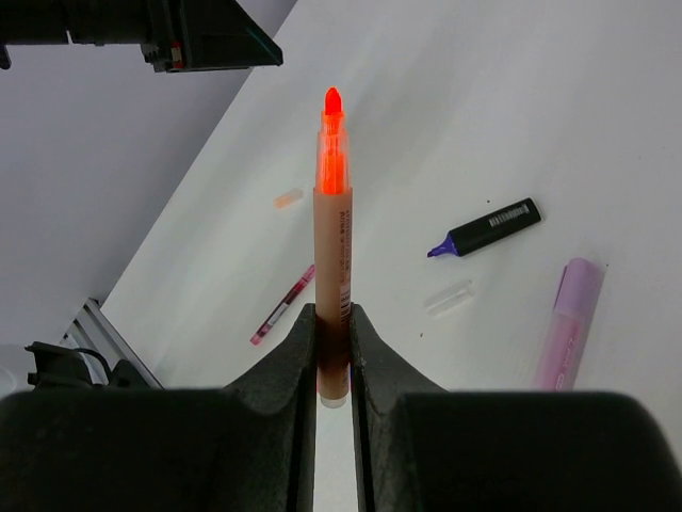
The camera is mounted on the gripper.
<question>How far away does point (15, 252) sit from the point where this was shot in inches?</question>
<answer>25.2 inches</answer>
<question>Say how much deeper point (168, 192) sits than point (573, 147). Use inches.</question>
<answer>16.4 inches</answer>
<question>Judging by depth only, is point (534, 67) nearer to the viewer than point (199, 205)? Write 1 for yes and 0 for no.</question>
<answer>1</answer>
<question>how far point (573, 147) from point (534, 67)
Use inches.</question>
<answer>4.5 inches</answer>
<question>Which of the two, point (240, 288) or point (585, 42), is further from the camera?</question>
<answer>Point (240, 288)</answer>
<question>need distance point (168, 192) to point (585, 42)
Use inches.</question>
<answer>26.7 inches</answer>
